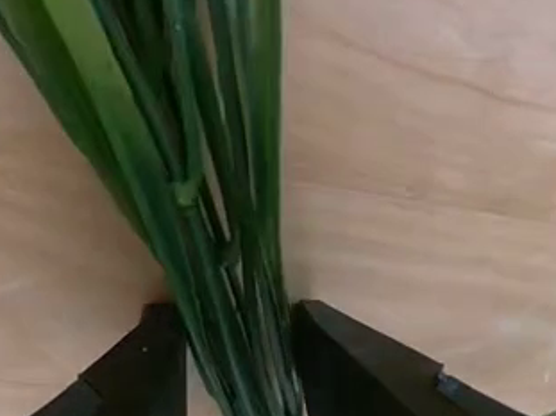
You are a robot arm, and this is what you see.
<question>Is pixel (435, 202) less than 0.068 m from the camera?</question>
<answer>nope</answer>
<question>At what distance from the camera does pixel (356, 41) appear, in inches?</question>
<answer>3.6 in</answer>
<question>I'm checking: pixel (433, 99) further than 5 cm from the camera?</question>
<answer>yep</answer>
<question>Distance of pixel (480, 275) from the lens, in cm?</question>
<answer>11.4 cm</answer>
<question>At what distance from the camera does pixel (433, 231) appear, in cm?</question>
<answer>10.8 cm</answer>
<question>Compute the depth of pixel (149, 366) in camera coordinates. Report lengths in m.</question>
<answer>0.072 m</answer>
